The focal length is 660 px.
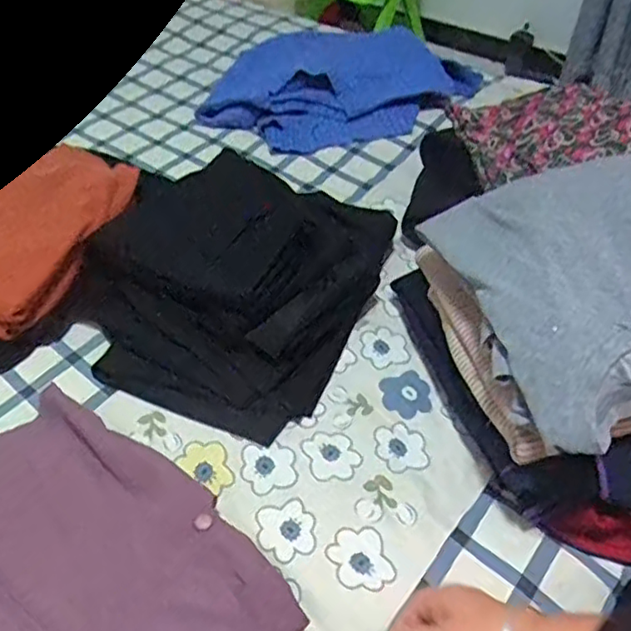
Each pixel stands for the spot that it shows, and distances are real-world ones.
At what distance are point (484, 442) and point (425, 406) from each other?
100mm

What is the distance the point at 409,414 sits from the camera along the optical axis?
0.676 meters

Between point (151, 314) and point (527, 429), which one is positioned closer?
point (527, 429)

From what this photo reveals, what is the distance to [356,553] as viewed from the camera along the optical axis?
579mm

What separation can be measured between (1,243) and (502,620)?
2.035 ft

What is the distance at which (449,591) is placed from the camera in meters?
0.484

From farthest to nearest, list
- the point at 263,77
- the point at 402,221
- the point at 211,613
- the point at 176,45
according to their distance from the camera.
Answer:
the point at 176,45, the point at 263,77, the point at 402,221, the point at 211,613

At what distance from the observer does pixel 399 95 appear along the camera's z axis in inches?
40.76

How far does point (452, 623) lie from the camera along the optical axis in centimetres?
45.3

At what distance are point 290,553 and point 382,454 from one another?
133mm

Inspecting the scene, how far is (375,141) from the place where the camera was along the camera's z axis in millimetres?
1006

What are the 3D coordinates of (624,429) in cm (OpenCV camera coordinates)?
(24.8, 9.1, 52.8)

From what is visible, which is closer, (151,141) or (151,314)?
(151,314)

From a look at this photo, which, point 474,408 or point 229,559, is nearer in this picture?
point 229,559

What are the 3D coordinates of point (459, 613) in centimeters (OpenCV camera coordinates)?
(10.0, 20.7, 45.8)

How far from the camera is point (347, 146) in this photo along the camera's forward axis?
3.316ft

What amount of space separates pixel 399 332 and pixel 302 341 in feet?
0.394

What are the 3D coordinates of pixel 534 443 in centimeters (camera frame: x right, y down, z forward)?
(17.1, 10.0, 51.7)

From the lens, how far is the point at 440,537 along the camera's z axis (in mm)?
584

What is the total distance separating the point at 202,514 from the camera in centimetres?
54.7

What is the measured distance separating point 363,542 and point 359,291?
11.60 inches

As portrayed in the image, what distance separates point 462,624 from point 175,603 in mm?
212

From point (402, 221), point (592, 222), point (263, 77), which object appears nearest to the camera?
point (592, 222)
